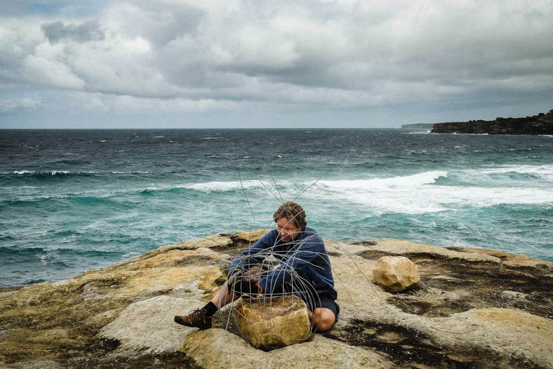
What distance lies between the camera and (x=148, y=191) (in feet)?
73.8

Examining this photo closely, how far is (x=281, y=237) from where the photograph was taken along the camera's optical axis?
3846 mm

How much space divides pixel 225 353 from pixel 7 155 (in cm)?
5434

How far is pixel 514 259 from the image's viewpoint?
6.86 m

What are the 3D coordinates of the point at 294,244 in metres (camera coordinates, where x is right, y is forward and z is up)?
(0.19, 3.80, -0.64)

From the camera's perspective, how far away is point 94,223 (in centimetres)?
1572

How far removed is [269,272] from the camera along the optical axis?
3.74 metres

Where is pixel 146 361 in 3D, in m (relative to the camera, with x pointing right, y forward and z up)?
(-1.15, 3.26, -1.57)

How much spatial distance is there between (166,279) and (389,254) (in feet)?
14.8

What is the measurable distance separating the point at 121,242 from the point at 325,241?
854 centimetres

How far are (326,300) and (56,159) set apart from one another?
46.2m

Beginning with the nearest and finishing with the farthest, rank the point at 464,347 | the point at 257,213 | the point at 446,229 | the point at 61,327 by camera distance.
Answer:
the point at 464,347 → the point at 61,327 → the point at 446,229 → the point at 257,213

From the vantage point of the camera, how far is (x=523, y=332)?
3567 millimetres

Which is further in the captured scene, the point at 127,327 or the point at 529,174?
the point at 529,174

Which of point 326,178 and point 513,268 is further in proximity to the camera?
point 326,178

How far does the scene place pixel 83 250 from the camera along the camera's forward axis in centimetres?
1241

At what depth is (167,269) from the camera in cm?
606

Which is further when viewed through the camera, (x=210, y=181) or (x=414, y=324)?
(x=210, y=181)

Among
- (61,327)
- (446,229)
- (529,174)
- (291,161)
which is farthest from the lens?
(291,161)

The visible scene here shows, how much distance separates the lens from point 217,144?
2865 inches

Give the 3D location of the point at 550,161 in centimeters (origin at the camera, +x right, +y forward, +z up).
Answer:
(2846, 3673, 240)

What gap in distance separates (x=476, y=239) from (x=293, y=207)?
10.7 meters

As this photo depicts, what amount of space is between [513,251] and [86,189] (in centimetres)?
2347
